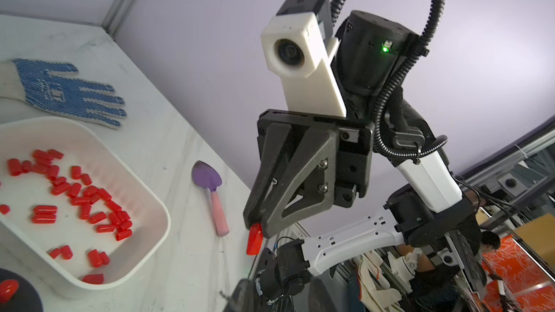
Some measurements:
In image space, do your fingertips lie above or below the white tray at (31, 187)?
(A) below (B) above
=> A
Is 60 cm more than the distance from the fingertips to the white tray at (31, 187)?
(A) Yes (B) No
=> A
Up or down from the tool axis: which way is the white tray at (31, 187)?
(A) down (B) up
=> A
